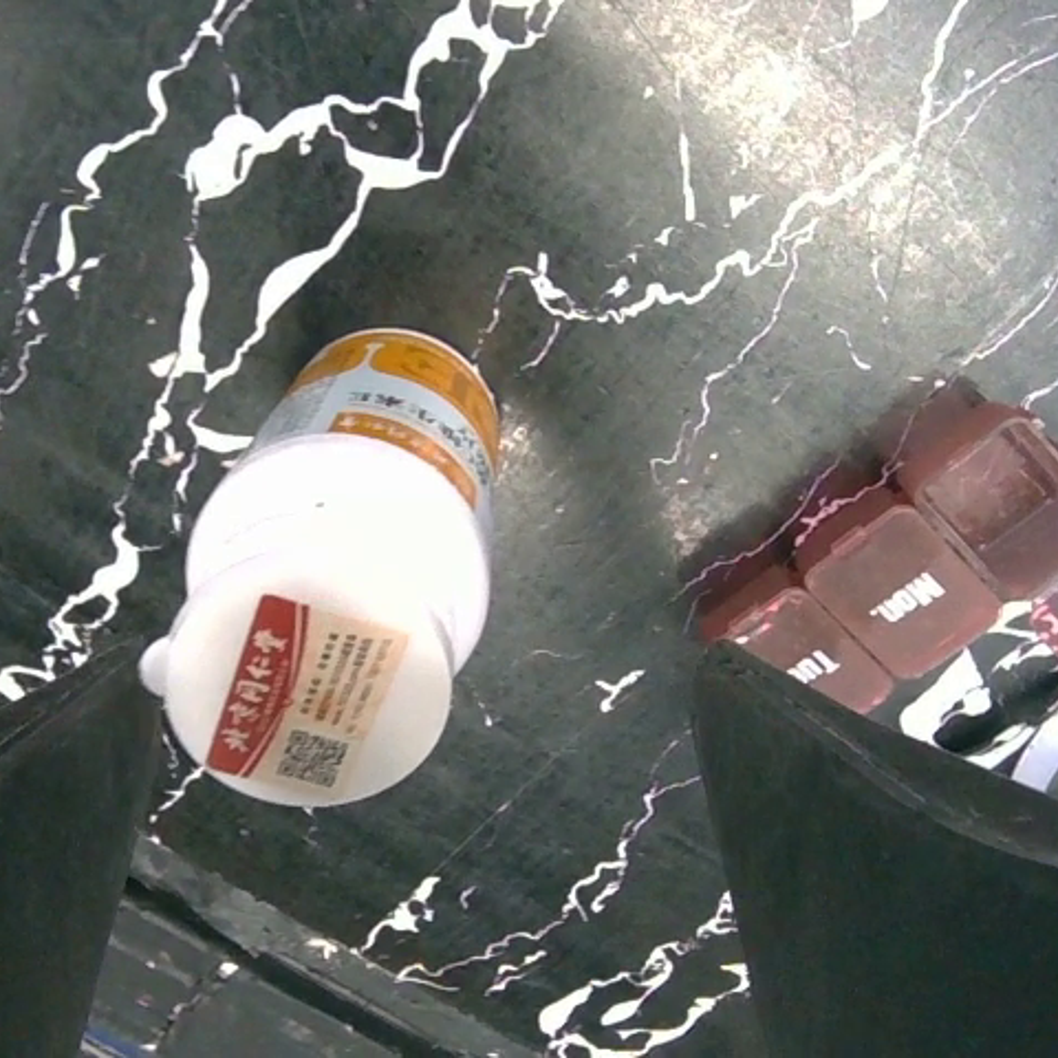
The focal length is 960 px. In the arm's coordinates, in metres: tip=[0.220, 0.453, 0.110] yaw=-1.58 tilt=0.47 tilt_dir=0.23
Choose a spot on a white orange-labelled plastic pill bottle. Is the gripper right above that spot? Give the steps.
White orange-labelled plastic pill bottle: pixel (327, 596)
Going straight down, the gripper lands at: (423, 661)
Offset right in the picture ≈ -0.010 m
Offset up in the picture ≈ 0.021 m
Picture right, in the arm's axes = (cos(yaw), sin(yaw)) = (cos(-1.58), sin(-1.58)) = (-0.009, -1.000)
Picture up, in the arm's axes = (-sin(yaw), cos(yaw)) = (1.000, -0.009)
Move = offset right * picture right + offset up * picture up = -0.010 * (-0.009, -1.000) + 0.021 * (1.000, -0.009) = (0.021, 0.010) m
Goal = tip + move = (0.220, 0.453) + (0.021, 0.010) = (0.241, 0.463) m
Length of the move = sqrt(0.021^2 + 0.010^2) = 0.023 m
Lined up (within 0.02 m)? 0.023 >= 0.02, so no
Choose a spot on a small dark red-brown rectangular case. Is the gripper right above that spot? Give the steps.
Small dark red-brown rectangular case: pixel (911, 563)
Going straight down, the gripper lands at: (423, 661)
Offset right in the picture ≈ 0.098 m
Offset up in the picture ≈ -0.010 m (measured in the arm's xy plane; from this camera angle, the point appears above the landing spot)
Picture right, in the arm's axes = (cos(yaw), sin(yaw)) = (cos(-1.58), sin(-1.58)) = (-0.009, -1.000)
Picture up, in the arm's axes = (-sin(yaw), cos(yaw)) = (1.000, -0.009)
Move = offset right * picture right + offset up * picture up = 0.098 * (-0.009, -1.000) + (-0.010) * (1.000, -0.009) = (-0.011, -0.098) m
Goal = tip + move = (0.220, 0.453) + (-0.011, -0.098) = (0.209, 0.355) m
Length of the move = sqrt((-0.011)^2 + (-0.098)^2) = 0.099 m
Lined up (within 0.02 m)? 0.099 >= 0.02, so no
